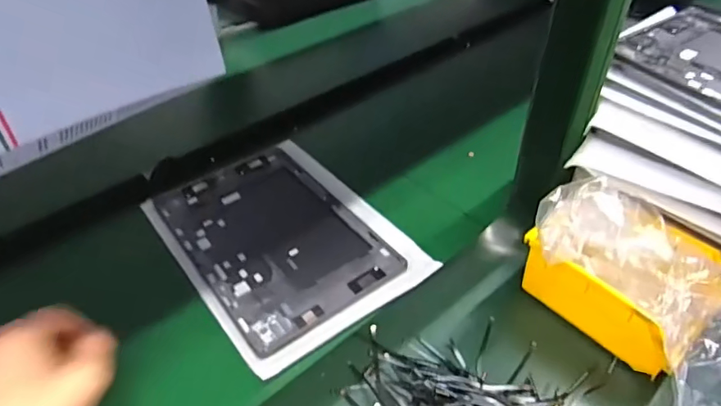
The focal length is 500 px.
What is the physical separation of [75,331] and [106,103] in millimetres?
224

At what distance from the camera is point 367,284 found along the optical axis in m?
0.474

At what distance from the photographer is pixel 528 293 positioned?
0.461 meters

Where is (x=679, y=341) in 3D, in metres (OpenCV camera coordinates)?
(0.239, 0.104, 0.376)

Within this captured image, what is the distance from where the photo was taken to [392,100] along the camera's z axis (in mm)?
739

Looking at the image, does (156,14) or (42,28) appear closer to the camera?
(42,28)

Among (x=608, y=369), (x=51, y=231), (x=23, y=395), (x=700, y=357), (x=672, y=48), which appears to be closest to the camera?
(x=23, y=395)

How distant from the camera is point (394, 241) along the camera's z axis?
521 mm

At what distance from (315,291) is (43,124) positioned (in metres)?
0.288

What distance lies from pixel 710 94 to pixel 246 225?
1.475ft

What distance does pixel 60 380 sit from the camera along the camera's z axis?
332 millimetres

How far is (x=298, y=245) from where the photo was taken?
0.519m

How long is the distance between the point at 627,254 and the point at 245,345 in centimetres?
32.9

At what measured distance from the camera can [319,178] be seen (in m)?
0.599

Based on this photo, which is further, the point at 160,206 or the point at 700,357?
the point at 160,206

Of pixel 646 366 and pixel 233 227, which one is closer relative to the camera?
pixel 646 366

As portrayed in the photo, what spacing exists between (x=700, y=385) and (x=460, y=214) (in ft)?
0.850

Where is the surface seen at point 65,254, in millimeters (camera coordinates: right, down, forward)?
(-301, 53, 514)

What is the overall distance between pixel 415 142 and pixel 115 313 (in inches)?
16.14

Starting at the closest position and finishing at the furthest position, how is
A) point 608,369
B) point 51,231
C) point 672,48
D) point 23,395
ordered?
point 23,395
point 608,369
point 672,48
point 51,231

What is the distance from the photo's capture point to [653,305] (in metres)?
0.393

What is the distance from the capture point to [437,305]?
1.480ft

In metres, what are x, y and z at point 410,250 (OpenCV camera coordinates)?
(0.050, 0.048, 0.512)
